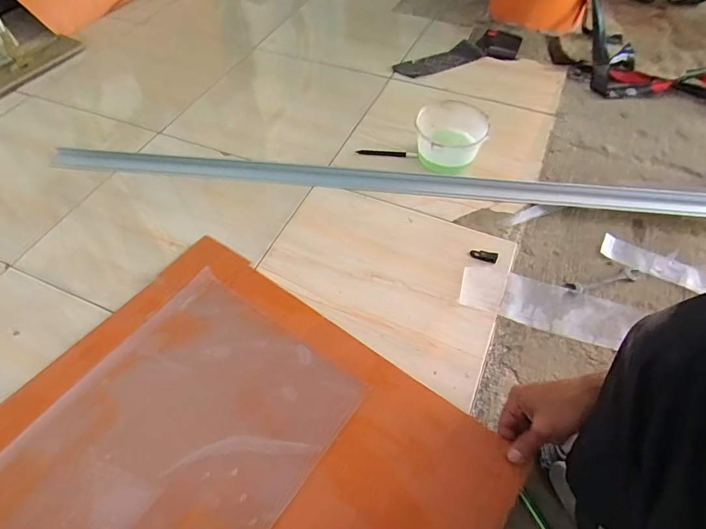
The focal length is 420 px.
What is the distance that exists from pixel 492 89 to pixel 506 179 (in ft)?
1.041

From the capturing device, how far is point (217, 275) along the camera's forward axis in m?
0.691

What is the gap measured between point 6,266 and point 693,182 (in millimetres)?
1321

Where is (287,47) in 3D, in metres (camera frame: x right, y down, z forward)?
(-0.164, -0.542, 1.061)

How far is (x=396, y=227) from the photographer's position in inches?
30.10

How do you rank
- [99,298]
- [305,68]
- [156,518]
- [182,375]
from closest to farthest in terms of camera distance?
[156,518], [182,375], [99,298], [305,68]

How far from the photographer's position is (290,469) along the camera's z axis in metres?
0.511

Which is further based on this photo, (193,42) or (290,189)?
(193,42)

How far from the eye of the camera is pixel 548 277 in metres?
0.716

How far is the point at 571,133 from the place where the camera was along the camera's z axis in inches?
37.70

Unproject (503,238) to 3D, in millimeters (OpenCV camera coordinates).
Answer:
(267, -46, 750)

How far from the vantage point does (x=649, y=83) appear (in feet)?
3.468

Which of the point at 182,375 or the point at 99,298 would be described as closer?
the point at 182,375

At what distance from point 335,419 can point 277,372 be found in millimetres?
102

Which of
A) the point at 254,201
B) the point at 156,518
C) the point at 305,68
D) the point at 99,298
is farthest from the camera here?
the point at 305,68

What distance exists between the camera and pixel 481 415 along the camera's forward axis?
0.590 meters

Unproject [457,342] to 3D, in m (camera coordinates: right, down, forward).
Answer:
(0.157, 0.117, 0.637)

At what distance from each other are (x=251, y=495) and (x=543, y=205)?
686 millimetres

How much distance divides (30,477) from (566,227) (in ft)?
2.931

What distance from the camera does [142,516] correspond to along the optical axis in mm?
489

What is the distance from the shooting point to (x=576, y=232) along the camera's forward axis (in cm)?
78.4

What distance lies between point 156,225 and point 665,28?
1.498 meters
